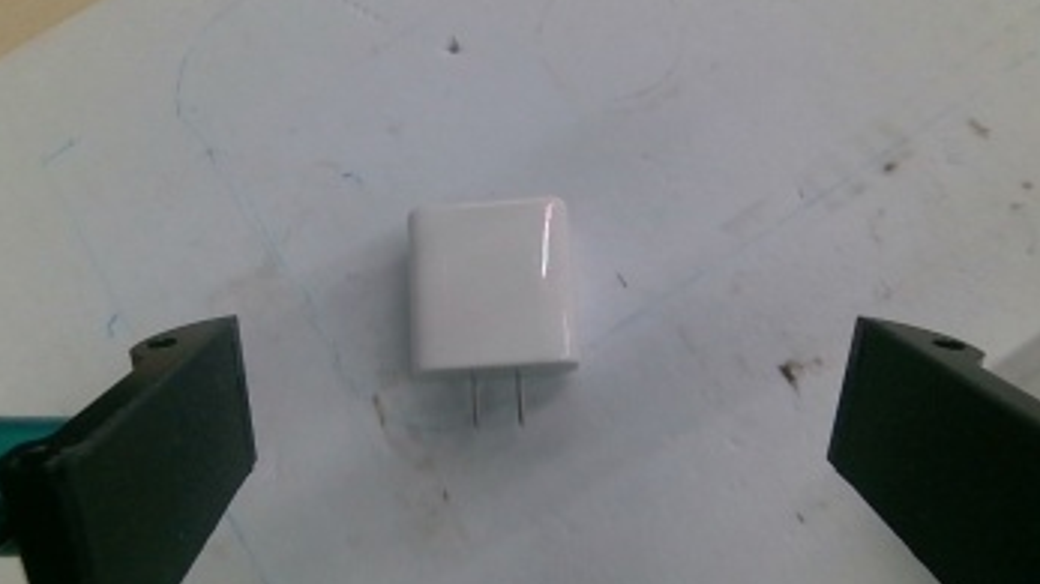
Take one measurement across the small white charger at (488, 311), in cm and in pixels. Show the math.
Real size ≈ 4.5 cm
Endpoints: (410, 317), (572, 306)
Apparent size = √((572 - 410)² + (317 - 306)²) = 162 px
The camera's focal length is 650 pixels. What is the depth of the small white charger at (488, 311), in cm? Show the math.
Distance from the camera = focal length · real size / apparent size = 650 · 4.5 / 162 = 18.1 cm
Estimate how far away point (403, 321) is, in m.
0.210
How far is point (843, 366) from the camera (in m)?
0.199
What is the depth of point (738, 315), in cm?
20.4
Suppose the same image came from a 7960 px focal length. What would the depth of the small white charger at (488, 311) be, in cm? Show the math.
Distance from the camera = focal length · real size / apparent size = 7960 · 4.5 / 162 = 221.1 cm
